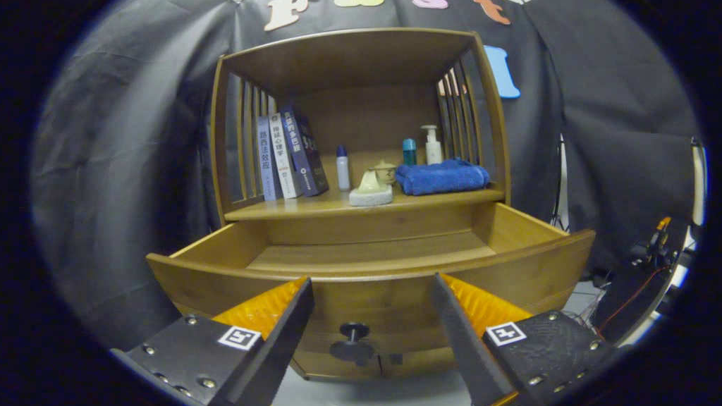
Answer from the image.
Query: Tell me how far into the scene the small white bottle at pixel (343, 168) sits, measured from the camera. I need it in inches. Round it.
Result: 25 inches.
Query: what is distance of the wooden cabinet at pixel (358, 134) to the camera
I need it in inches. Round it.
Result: 27 inches.
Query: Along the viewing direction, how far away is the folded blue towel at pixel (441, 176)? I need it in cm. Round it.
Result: 42 centimetres.
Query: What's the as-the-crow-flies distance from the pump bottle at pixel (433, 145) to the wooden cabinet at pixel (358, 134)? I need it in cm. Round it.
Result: 24 centimetres.
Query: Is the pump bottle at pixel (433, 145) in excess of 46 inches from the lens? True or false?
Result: False.
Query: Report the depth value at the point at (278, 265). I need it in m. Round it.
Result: 0.43 metres.
